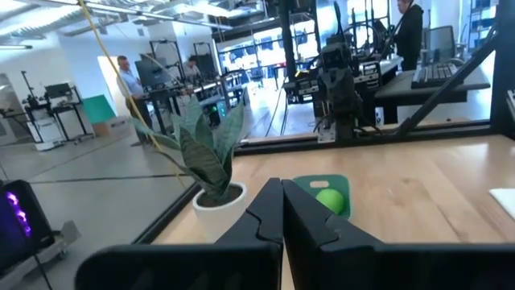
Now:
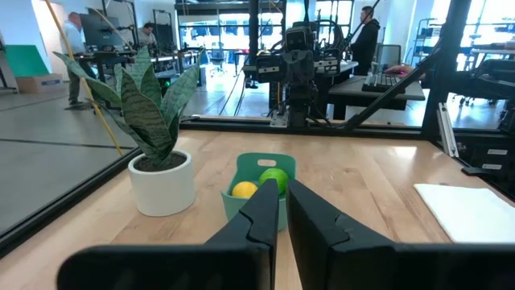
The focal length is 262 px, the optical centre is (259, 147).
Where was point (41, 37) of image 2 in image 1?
[107, 87]
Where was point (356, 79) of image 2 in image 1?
[404, 75]
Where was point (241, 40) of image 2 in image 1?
[278, 54]
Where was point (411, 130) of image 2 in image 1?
[477, 126]
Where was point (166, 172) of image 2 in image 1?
[226, 206]
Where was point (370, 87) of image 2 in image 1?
[421, 83]
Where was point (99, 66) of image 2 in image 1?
[154, 103]
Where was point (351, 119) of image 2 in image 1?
[403, 124]
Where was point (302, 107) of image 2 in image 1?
[348, 120]
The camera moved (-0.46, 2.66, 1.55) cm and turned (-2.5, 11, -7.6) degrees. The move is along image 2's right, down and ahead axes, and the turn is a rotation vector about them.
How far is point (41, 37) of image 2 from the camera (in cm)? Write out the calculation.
Match in image 1: (107, 87)
Lens distortion: small
With the camera's turn undone = (107, 87) rotated by (2.5, -11, 7.6) degrees = (40, 39)
Parallax in y = 39 - 37 = 2 px, too small to triangulate
Depth: about 469.7 cm
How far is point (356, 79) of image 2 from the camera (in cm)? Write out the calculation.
Match in image 1: (404, 75)
Lens distortion: small
With the camera's turn undone = (404, 75) rotated by (2.5, -11, 7.6) degrees = (353, 84)
Parallax in y = 84 - 79 = 5 px, too small to triangulate
Depth: about 132.1 cm
